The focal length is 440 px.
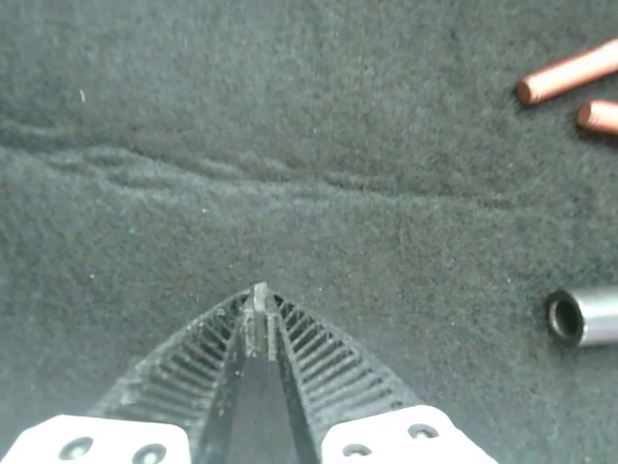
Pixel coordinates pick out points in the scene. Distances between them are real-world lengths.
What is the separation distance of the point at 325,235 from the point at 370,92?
0.178 ft

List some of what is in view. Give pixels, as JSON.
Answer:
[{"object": "loose sleeve", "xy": [584, 317]}, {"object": "bolts", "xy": [569, 72]}]

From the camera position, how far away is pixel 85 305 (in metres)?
0.128

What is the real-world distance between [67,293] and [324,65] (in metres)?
0.111

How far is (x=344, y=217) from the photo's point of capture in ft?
0.454

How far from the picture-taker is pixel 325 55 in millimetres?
154

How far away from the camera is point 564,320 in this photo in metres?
0.138

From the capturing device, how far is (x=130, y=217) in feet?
0.429

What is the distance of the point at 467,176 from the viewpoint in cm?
14.2

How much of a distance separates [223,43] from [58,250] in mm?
87

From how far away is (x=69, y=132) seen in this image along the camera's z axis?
133mm

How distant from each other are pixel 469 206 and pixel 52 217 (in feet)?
0.420

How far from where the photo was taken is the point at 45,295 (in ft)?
0.423

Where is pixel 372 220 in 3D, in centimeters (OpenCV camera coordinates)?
(2.2, -0.2, 13.9)

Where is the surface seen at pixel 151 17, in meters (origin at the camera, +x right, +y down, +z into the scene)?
(-0.051, -0.071, 0.151)
